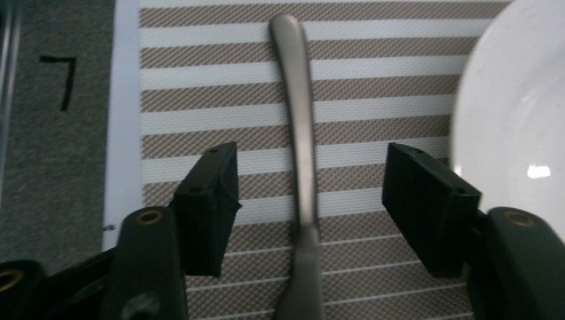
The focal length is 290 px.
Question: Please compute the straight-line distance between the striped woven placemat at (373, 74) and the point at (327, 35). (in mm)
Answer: approx. 32 millimetres

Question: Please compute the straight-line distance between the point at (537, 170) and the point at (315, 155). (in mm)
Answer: approx. 110 millimetres

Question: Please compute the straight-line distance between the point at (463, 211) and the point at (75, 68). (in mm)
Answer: approx. 1037 millimetres

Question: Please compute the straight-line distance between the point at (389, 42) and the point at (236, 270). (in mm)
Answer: approx. 140 millimetres

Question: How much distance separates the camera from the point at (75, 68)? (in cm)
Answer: approx. 83 centimetres

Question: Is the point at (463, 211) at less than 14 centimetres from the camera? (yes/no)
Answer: yes

